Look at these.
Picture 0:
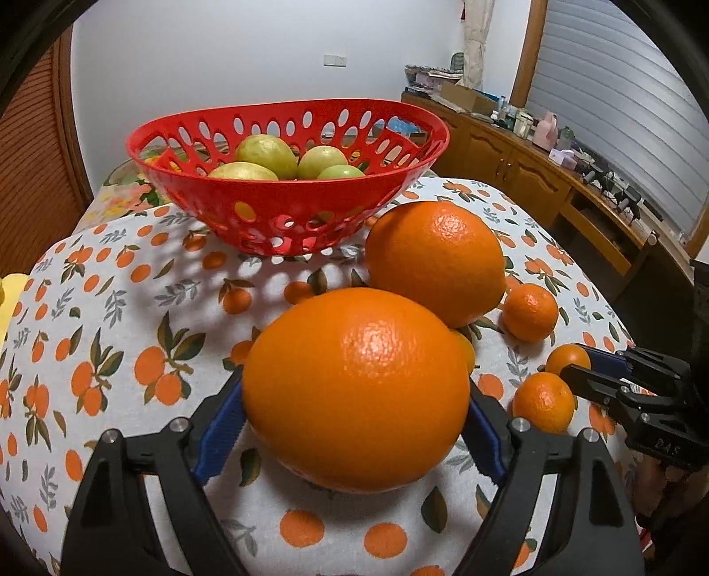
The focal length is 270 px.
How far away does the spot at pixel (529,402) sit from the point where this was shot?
11.9 cm.
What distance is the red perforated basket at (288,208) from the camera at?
12.3 cm.
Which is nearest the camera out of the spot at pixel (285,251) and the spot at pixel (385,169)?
The spot at pixel (285,251).
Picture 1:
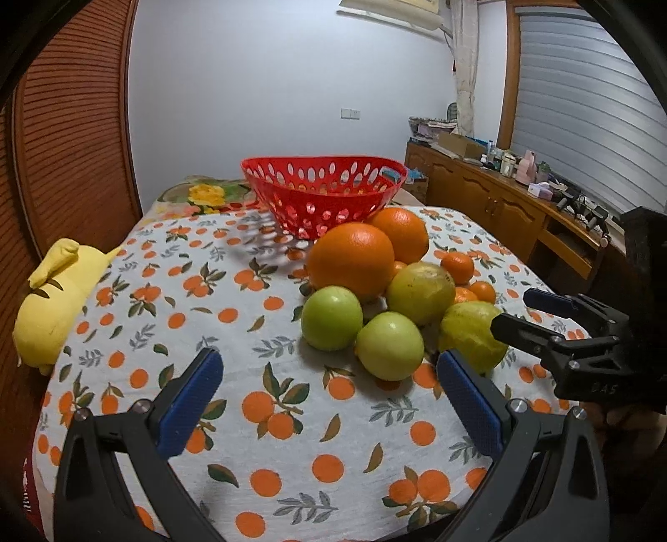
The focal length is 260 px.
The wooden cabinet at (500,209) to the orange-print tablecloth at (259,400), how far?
160.7 cm.
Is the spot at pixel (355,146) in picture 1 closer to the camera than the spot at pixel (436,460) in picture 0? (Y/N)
N.
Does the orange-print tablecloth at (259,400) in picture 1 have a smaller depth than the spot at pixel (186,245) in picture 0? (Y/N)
Y.
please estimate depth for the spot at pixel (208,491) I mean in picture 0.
9.2 cm.
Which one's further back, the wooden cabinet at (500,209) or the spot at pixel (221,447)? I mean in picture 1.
The wooden cabinet at (500,209).
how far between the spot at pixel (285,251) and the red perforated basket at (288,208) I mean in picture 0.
6.8 cm.
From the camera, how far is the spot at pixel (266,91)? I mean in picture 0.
145.9 cm.
